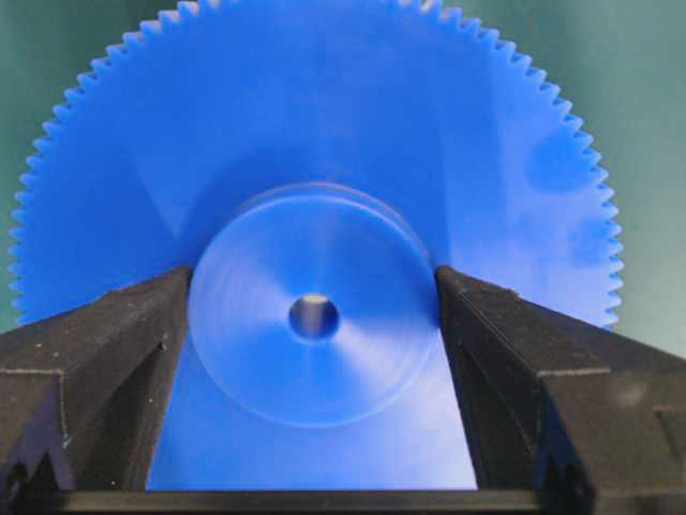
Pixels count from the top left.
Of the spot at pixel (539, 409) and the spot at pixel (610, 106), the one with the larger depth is the spot at pixel (610, 106).
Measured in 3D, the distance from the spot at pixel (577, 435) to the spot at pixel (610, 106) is 0.189m.
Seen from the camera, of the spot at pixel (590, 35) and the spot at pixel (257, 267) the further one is the spot at pixel (590, 35).
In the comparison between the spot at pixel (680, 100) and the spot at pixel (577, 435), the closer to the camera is the spot at pixel (577, 435).
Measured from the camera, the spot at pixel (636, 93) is 0.246m away.
